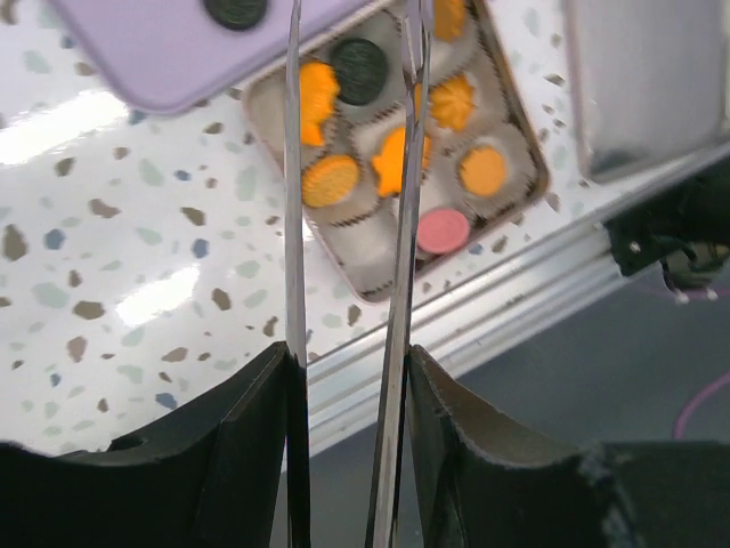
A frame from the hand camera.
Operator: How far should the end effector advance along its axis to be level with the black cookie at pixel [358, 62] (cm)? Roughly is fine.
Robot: Roughly 25 cm.
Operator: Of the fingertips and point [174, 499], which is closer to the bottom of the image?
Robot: Point [174, 499].
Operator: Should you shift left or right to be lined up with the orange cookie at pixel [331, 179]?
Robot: Left.
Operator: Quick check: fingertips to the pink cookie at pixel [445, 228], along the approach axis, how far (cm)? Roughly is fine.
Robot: Roughly 19 cm.
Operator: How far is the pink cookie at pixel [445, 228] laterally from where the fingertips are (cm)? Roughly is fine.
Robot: 7 cm right.
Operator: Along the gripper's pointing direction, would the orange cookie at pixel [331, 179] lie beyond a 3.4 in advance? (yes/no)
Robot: Yes.
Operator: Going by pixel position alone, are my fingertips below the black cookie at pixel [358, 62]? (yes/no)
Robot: Yes.
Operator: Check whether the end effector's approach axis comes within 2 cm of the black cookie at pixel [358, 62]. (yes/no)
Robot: Yes.
